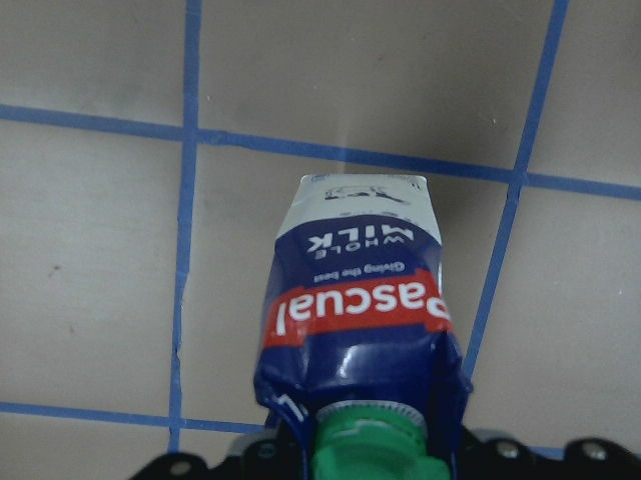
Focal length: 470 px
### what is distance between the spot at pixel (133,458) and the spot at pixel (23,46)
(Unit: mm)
Approximately 332 mm

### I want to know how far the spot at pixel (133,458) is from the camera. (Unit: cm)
Approximately 40.1 cm

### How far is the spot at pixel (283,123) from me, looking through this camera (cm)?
Approximately 32.0 cm

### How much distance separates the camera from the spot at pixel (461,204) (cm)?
Approximately 34.3 cm

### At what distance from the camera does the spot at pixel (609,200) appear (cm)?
Approximately 34.6 cm

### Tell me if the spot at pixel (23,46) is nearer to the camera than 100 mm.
No

